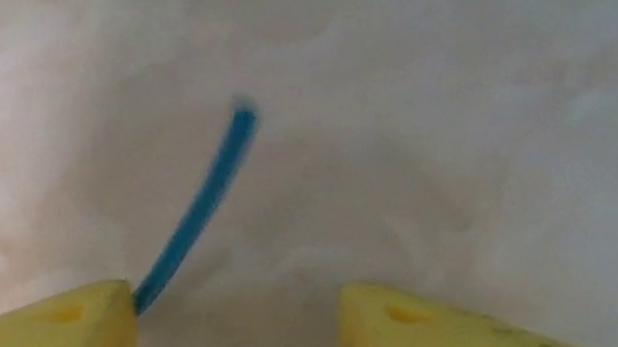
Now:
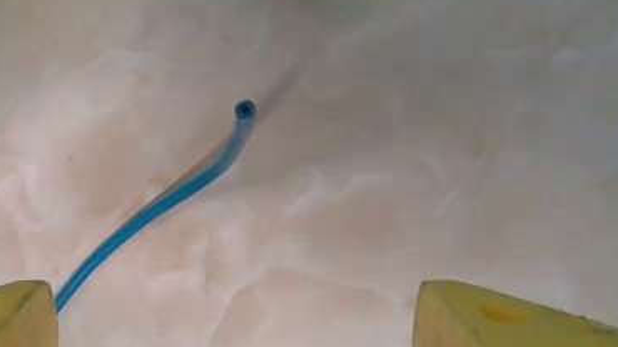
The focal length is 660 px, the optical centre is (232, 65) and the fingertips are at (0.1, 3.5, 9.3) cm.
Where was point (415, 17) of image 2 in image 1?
[389, 34]
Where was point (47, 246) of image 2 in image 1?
out of view
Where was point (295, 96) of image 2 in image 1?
[211, 131]
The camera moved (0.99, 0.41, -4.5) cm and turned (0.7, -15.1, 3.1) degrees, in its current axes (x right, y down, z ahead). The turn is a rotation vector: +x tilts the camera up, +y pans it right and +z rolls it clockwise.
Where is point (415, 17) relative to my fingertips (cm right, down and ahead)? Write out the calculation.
Same point in image 1: (389, 34)
Lens distortion: small
With the camera's turn undone = (389, 34) rotated by (-0.7, 15.1, -3.1) degrees = (588, 25)
Disparity in x = 588 − 415 = 173 px
Pixels from centre = 588 − 232 = 356 px
Depth = (focal length × move right − pixels from centre × move ahead) ÷ disparity = (660 × 0.99 − 356 × (-4.5)) ÷ 173 = (653.4 − (-1602)) ÷ 173 = 2255.4 ÷ 173 = 13.0 cm
Right of the camera = (x − centre x) × depth ÷ focal length = (415 − 232) × 13.0 ÷ 660 = 3.6 cm
Down from the camera = (y − centre y) × depth ÷ focal length = (17 − 65) × 13.0 ÷ 660 = -0.9 cm
Offset = (right, down, depth) − fingertips = (3.6, -0.9, 13.0) − (0.1, 3.5, 9.3) = (3.5, -4.4, 3.7) cm
Between the fingers? no
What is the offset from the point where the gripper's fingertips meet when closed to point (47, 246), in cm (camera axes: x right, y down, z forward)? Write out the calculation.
Same point in image 1: out of view, so can't triangulate
Depth ≈ 17.1 cm
Right of the camera = (x − centre x) × depth ÷ focal length = (47 − 232) × 17.1 ÷ 660 = -4.8 cm
Down from the camera = (y − centre y) × depth ÷ focal length = (246 − 65) × 17.1 ÷ 660 = 4.7 cm
Offset = (right, down, depth) − fingertips = (-4.8, 4.7, 17.1) − (0.1, 3.5, 9.3) = (-4.9, 1.2, 7.8) cm
Between the fingers? no
